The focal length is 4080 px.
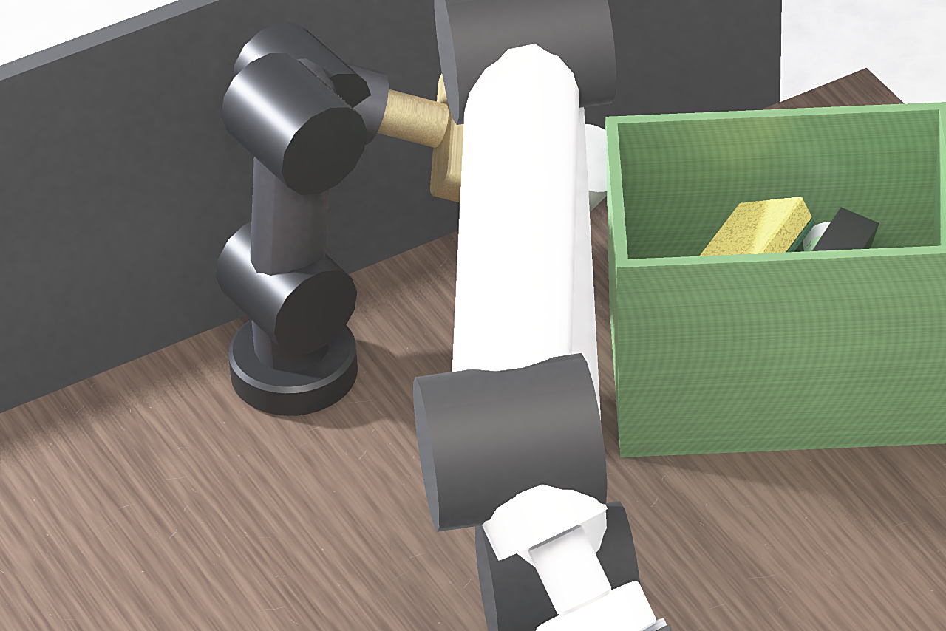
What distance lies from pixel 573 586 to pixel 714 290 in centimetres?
69.8

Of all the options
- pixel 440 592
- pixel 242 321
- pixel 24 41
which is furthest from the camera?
pixel 24 41

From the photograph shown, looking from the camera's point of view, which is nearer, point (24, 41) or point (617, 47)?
point (617, 47)

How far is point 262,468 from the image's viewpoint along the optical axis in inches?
140.17

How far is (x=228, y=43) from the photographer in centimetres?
373.8

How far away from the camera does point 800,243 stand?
3.530 meters

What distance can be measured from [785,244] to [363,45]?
52.1 cm

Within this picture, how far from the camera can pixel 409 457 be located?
356.3 cm

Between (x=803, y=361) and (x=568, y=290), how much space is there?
2.212 feet

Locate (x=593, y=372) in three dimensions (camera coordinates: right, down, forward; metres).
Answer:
(0.093, 0.043, 3.129)

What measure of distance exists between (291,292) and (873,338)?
0.501 m

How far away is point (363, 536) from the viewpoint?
349.3 cm

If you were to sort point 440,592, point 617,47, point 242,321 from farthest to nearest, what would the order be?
1. point 617,47
2. point 242,321
3. point 440,592

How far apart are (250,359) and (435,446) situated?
89.3 cm

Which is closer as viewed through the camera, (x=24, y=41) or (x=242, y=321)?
(x=242, y=321)

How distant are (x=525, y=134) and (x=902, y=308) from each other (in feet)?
2.153

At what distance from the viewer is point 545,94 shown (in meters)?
2.913

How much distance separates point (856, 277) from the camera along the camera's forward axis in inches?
134.66

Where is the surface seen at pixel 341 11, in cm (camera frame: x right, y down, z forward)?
(-12.2, -28.2, 378.5)

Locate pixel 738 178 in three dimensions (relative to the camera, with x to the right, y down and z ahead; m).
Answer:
(0.234, -0.121, 3.593)

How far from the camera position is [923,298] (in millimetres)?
3438

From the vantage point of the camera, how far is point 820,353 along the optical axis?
136.90 inches
